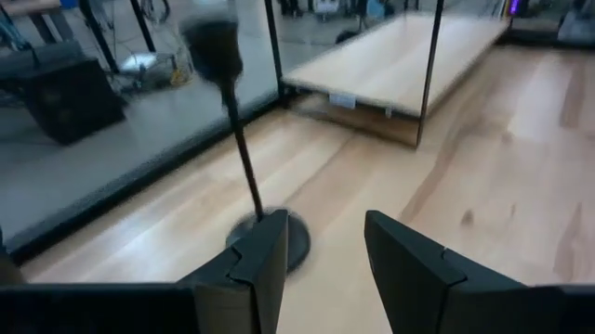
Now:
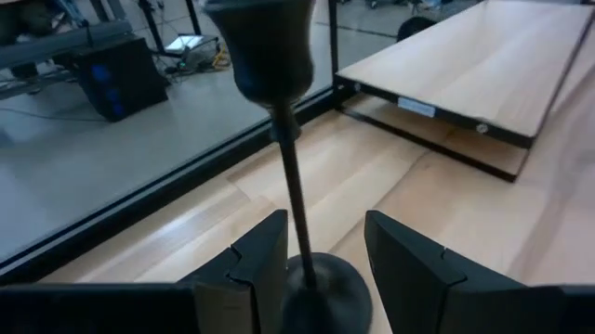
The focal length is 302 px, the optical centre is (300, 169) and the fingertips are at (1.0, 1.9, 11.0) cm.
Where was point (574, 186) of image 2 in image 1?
[456, 149]
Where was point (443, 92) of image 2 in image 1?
[363, 85]
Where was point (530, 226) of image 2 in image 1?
[420, 182]
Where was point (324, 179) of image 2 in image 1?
[273, 161]
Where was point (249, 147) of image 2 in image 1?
[212, 140]
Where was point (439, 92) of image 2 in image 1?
[360, 86]
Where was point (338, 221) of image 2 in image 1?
[284, 189]
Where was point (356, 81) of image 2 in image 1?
[296, 82]
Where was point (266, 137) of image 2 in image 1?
[224, 133]
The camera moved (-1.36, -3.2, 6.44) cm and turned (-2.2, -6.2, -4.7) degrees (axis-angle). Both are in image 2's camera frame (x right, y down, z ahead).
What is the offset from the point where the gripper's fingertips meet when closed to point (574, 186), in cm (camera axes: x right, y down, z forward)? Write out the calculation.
In image 1: (456, 149)
Lens distortion: small
Without the rotation = (456, 149) rotated by (2.2, 6.2, 4.7) degrees = (502, 151)
Shift in x = 502 - 574 = -72 px
Pixels from centre = 502 - 300 = 202 px
Depth = (focal length * move right - pixels from centre * move ahead) / shift = (302 * (-1.36) - 202 * 6.44) / (-72) = (-410.72 - 1300.88) / (-72) = -1711.6 / (-72) = 23.8 cm
Right of the camera: about 21.9 cm
Down from the camera: about 1.4 cm
From the fingertips = (right, down, depth) - fingertips = (21.9, 1.4, 23.8) - (1.0, 1.9, 11.0) = (20.9, -0.5, 12.8) cm
Between the fingers? no
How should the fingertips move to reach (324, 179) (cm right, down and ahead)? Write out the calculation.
In image 1: (273, 161)
Lens distortion: small
Without the rotation = (273, 161) rotated by (2.2, 6.2, 4.7) degrees = (307, 149)
Shift in y = 149 - 179 = -30 px
Pixels from centre = 149 - 169 = -20 px
Depth = (focal length * move down - pixels from centre * move ahead) / shift = (302 * (-3.2) - (-20) * 6.44) / (-30) = (-966.4 - (-128.8)) / (-30) = -837.6 / (-30) = 27.9 cm
Right of the camera = (x - centre x) * depth / focal length = (324 - 300) * 27.9 / 302 = 2.2 cm
Down from the camera = (y - centre y) * depth / focal length = (179 - 169) * 27.9 / 302 = 0.9 cm
From the fingertips = (right, down, depth) - fingertips = (2.2, 0.9, 27.9) - (1.0, 1.9, 11.0) = (1.2, -1.0, 16.9) cm
Between the fingers? no
